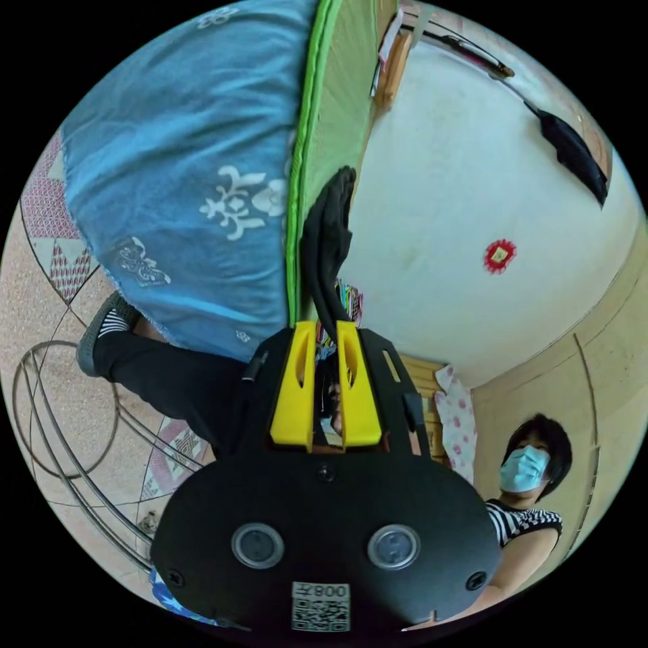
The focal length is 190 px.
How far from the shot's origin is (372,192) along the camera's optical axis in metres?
1.027

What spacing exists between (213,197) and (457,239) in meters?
1.531

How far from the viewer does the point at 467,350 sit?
2.048m

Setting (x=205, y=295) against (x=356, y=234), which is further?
(x=356, y=234)

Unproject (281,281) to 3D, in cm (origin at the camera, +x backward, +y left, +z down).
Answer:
(-21.6, 5.4, -5.5)

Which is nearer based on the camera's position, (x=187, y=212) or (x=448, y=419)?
(x=187, y=212)

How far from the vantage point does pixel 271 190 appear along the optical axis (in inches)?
5.03

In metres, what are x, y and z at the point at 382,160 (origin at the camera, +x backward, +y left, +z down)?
(-0.845, -0.331, -1.004)

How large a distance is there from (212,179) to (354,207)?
127.7cm

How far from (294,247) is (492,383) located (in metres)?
3.758

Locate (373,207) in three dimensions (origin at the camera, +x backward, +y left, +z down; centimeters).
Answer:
(-110.4, -31.1, -80.9)

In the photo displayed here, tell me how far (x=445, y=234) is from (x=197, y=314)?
149.9 centimetres

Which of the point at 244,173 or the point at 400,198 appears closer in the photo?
the point at 244,173

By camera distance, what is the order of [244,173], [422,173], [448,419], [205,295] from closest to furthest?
1. [244,173]
2. [205,295]
3. [422,173]
4. [448,419]

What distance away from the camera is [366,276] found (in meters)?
1.586

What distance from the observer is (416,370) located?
2.294m

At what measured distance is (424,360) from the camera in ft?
7.918

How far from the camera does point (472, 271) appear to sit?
1.252 meters

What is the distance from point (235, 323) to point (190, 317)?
0.356 feet

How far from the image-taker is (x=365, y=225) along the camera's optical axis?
4.022 feet

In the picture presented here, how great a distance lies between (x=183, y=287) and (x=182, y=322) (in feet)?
0.463

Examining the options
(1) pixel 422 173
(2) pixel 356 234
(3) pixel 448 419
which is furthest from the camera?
(3) pixel 448 419

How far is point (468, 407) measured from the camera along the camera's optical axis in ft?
6.706
